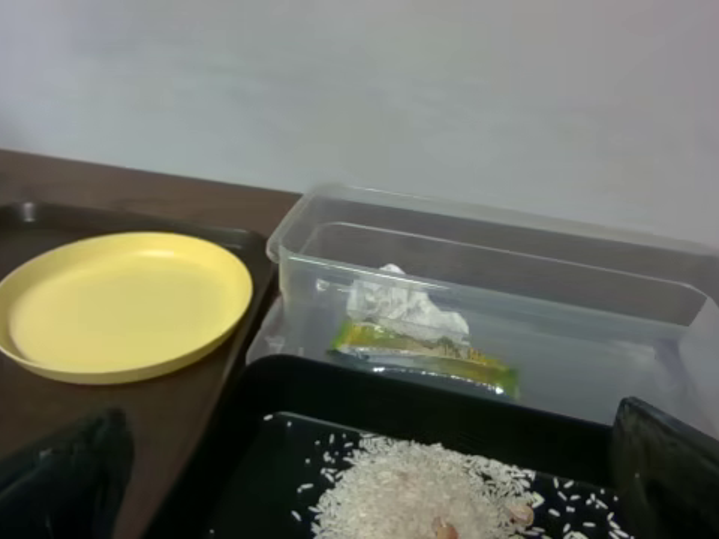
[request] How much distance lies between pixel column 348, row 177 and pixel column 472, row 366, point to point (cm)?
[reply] It comes to 33.6 centimetres.
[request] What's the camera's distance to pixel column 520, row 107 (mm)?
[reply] 538 millimetres, roughly.
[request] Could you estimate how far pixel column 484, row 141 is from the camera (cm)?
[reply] I'd estimate 56.2 centimetres.
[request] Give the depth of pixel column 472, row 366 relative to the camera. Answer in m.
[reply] Pixel column 472, row 366 sits about 0.340 metres away.
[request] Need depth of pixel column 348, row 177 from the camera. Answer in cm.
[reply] Roughly 60.6 centimetres from the viewpoint.
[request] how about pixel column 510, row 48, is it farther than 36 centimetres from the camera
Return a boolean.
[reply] True
